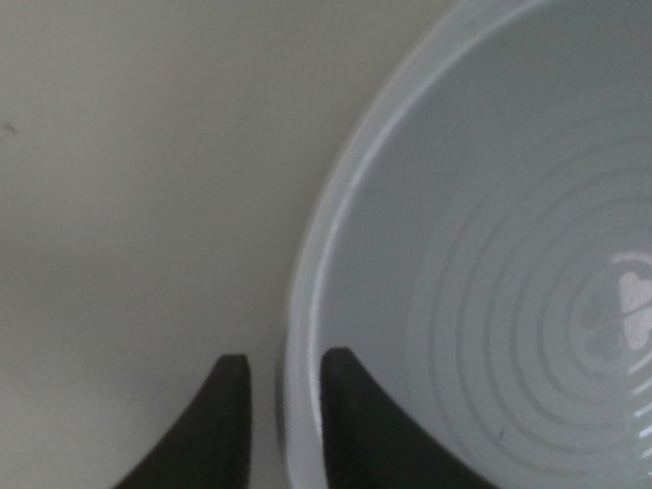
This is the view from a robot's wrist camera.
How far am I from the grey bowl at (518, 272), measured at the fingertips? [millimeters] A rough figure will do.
75 millimeters
